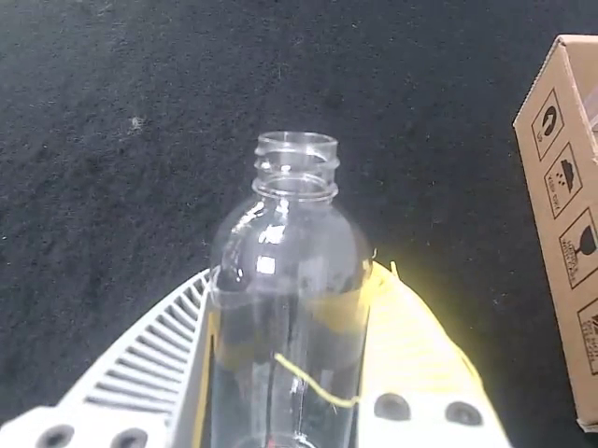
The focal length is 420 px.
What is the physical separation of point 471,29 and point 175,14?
0.212 metres

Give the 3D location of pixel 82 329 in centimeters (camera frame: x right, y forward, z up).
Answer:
(-8.8, 18.2, -4.7)

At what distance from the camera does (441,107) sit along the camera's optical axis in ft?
0.807

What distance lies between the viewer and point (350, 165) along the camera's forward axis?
0.736ft

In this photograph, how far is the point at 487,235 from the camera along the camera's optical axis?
0.196 meters

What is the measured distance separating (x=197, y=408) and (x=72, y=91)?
24.9 centimetres

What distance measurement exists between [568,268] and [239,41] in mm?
238

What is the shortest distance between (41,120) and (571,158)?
0.278 m

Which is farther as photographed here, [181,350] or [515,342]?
[515,342]

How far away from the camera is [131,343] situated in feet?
0.311

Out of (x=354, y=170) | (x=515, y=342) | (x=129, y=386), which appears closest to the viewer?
(x=129, y=386)

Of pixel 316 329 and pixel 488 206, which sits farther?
pixel 488 206

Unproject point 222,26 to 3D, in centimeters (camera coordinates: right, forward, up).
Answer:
(-4.6, 30.5, 13.8)

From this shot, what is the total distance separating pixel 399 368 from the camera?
0.090 metres

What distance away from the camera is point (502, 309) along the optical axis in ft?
0.578

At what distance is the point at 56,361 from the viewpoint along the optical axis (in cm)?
17.5

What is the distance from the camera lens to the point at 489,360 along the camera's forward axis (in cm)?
16.5
